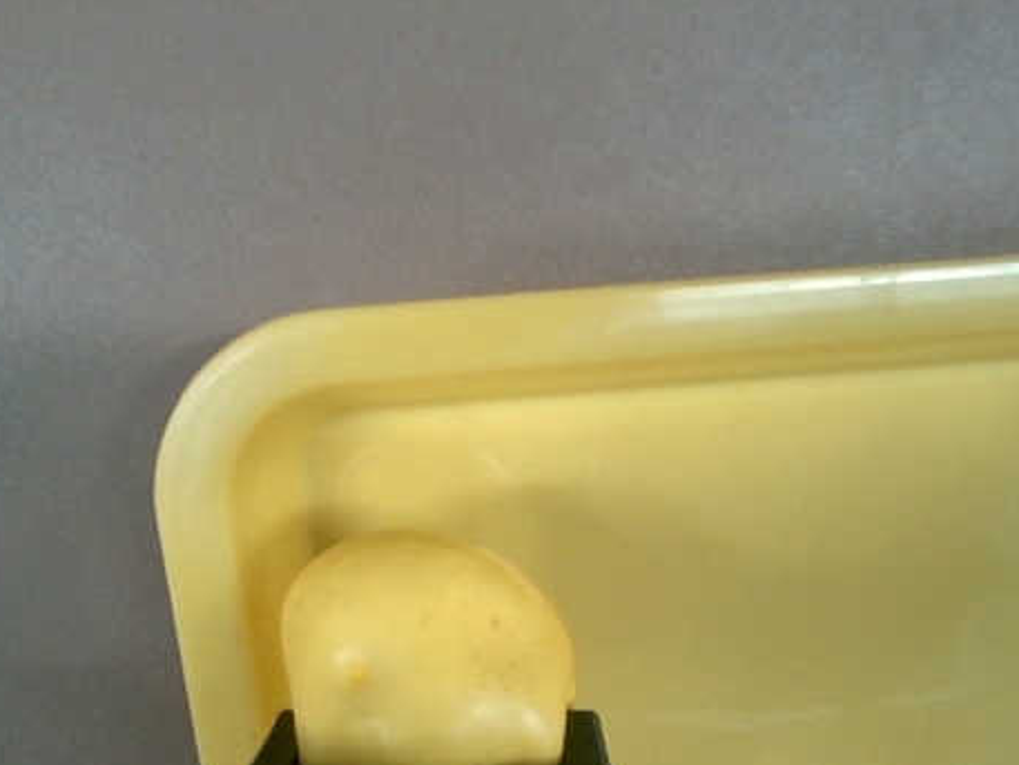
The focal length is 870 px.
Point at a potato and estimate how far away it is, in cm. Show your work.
Pixel: (429, 659)
Edge pixels: (302, 763), (558, 763)
Size in the image = 558 - 302 = 256 px
Physical size ≈ 4.2 cm
Depth = focal length · physical size / size in the image = 870 · 4.2 / 256 = 14.3 cm
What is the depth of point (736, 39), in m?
0.179
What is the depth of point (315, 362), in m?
0.180
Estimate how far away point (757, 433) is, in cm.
19.6
